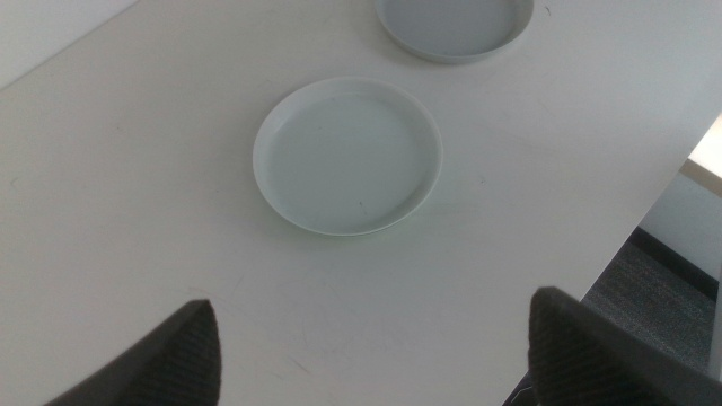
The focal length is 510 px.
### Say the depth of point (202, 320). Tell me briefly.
The range from the camera to point (202, 320) is 10.9 cm.

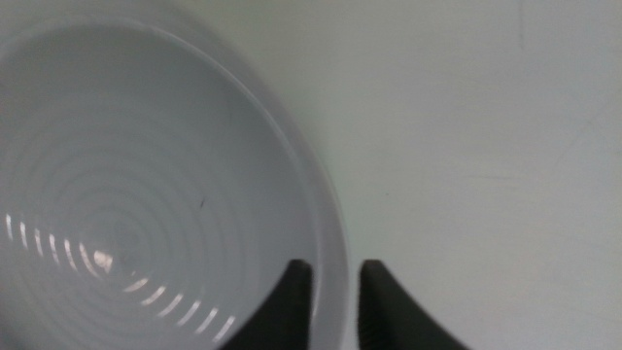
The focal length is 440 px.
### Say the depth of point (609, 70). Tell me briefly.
The range from the camera to point (609, 70) is 14.5 cm.

